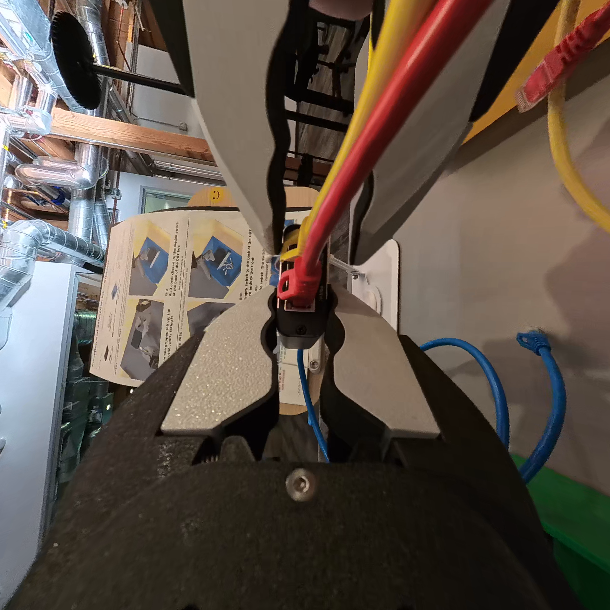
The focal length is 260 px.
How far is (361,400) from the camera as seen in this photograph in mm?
70

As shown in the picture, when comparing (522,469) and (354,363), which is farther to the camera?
(522,469)

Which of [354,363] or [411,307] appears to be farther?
[411,307]

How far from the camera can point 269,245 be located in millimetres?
104

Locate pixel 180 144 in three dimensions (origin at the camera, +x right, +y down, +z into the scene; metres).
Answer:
(-1.270, -1.639, 2.607)

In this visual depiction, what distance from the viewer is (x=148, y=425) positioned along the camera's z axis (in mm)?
63

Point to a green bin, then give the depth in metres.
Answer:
(577, 528), 0.126 metres

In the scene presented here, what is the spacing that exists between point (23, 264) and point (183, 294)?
2.69 meters

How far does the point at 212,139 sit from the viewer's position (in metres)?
0.08

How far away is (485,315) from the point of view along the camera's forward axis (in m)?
0.27

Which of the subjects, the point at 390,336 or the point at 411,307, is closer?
the point at 390,336

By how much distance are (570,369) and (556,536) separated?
0.428 feet

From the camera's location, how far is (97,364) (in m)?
0.46

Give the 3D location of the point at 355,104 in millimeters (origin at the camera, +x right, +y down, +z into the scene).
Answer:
(133, -522, 667)

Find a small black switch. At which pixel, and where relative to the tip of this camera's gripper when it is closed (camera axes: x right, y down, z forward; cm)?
(298, 330), offset (-0.1, 1.9, -3.5)

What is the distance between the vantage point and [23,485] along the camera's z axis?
6.853 ft

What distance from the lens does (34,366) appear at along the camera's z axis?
2164 millimetres

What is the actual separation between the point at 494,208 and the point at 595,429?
8.12 inches

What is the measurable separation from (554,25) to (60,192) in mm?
4146

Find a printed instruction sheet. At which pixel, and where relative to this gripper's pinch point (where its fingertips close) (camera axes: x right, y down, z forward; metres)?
[158, 297], offset (-0.230, -0.004, 0.261)
